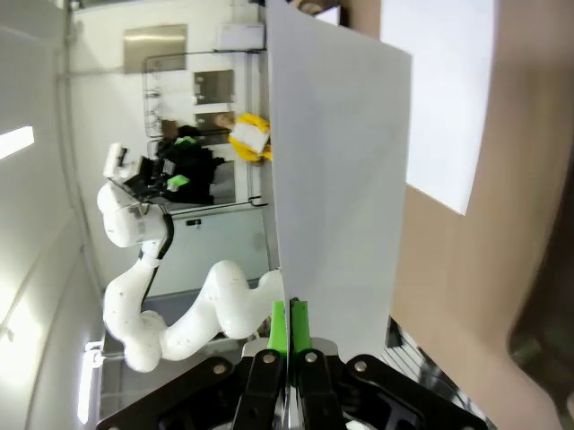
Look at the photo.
The photo places the spot at pixel column 47, row 216 at a depth of two hundred seventy-three centimetres.
The estimated depth of the spot at pixel column 489, row 46 from the camera is twenty-six centimetres.
The 3D distance between the spot at pixel column 489, row 46 and the spot at pixel column 47, row 216 comes to three hundred seventy-one centimetres.
Of the spot at pixel column 55, row 391 and the spot at pixel column 185, row 297, the lower depth value goes to the spot at pixel column 55, row 391.
